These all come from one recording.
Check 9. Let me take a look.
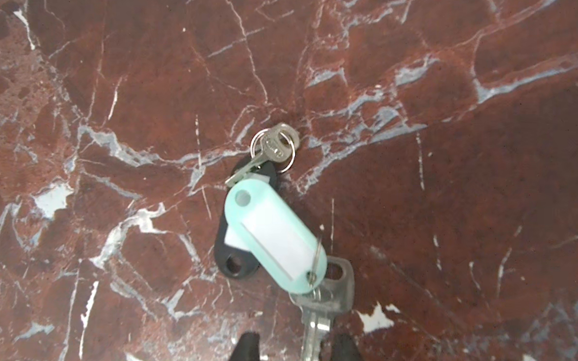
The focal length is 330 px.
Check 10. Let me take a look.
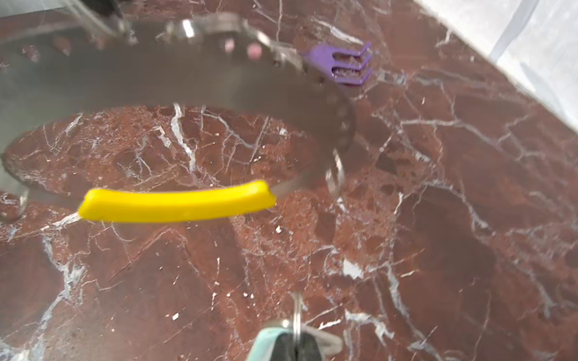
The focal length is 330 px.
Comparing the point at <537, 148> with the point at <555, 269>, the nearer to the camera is the point at <555, 269>.
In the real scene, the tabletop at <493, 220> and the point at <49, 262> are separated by 0.435 m, point to point.
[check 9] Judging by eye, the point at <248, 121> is 0.145 m from the camera.
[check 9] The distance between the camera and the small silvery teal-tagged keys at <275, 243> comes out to 0.130 m.
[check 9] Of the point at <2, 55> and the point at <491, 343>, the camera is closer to the point at <491, 343>.
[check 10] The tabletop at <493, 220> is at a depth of 0.350 m.
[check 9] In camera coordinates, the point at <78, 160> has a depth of 0.161 m.
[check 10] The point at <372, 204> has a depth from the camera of 0.352 m.
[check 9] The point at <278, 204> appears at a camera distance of 0.131 m.
